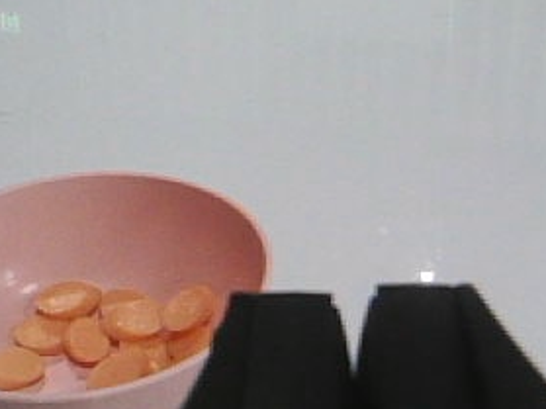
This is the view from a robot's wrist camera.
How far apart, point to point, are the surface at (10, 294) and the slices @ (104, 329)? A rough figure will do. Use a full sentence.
The slices @ (104, 329) lies at a distance from the surface at (10, 294) of about 4cm.

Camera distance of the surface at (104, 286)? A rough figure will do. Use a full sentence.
Measured from the camera, the surface at (104, 286) is 40cm away.

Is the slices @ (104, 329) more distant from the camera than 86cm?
no

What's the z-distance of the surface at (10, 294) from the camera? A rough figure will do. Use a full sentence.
Looking through the camera, the surface at (10, 294) is about 39cm away.

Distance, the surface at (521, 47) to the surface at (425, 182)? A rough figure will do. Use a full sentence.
The actual distance between the surface at (521, 47) and the surface at (425, 182) is close to 23cm.

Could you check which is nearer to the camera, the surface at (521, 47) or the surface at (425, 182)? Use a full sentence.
The nearer to the camera, of the surface at (521, 47) and the surface at (425, 182), is the surface at (425, 182).

